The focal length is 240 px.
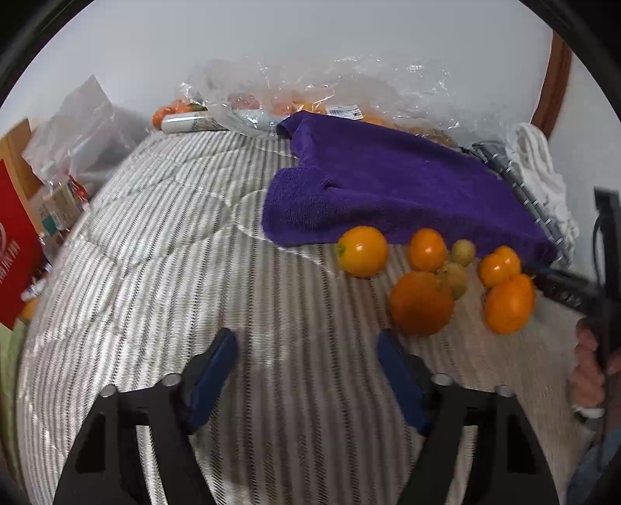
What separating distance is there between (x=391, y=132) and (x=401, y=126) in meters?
0.085

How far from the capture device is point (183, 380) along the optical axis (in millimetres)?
71

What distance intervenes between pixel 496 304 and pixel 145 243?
0.876ft

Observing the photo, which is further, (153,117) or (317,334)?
(153,117)

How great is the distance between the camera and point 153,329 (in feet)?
0.370

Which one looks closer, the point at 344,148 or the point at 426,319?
the point at 426,319

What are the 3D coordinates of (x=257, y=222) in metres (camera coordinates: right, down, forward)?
(-0.038, -0.036, 0.178)

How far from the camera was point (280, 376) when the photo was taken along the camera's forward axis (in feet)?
0.365

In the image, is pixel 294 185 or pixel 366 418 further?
pixel 294 185

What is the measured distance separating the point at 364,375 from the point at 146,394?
4.11 inches

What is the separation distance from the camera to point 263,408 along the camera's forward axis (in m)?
0.099

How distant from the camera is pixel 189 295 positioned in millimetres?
131

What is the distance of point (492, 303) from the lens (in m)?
0.139

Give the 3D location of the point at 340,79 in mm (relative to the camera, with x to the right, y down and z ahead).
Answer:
(59, -330, 315)

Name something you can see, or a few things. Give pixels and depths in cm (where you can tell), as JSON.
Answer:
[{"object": "striped bedcover", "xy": [174, 272], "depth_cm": 13.9}, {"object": "red box", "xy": [15, 248]}, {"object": "towel", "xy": [388, 194]}]

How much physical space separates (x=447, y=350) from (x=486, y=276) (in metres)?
0.092

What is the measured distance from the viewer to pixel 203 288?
13.5cm

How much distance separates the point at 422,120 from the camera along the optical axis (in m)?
0.345
